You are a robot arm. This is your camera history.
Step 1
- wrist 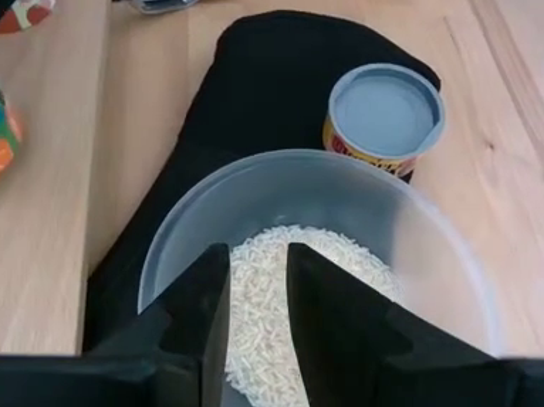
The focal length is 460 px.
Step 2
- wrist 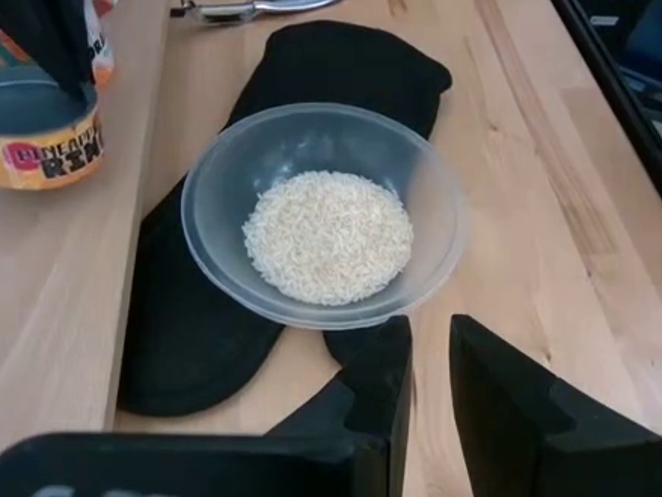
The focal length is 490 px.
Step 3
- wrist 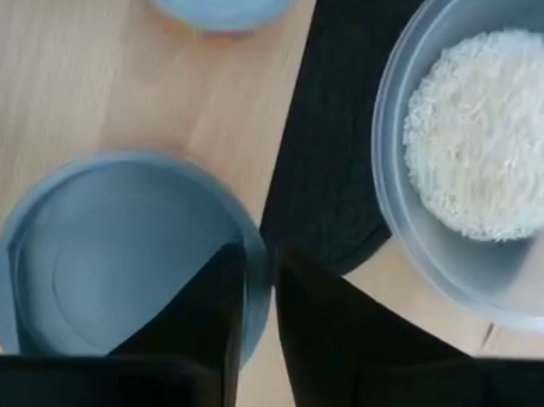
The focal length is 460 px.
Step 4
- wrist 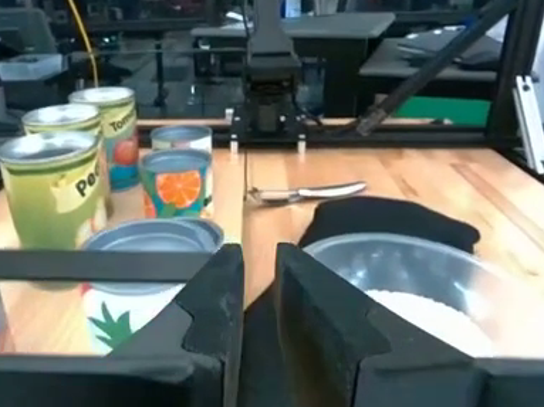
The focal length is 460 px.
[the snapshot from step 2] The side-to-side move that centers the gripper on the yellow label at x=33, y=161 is 0.18 metres to the left.
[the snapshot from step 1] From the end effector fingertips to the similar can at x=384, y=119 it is 0.19 metres.
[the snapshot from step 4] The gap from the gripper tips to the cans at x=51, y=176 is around 0.22 metres.
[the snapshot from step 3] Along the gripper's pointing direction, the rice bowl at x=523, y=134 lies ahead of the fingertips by 0.11 metres.
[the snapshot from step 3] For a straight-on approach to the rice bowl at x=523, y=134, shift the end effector 0.14 metres to the right and 0.00 metres up.
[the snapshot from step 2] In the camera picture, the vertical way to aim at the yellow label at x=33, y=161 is up.
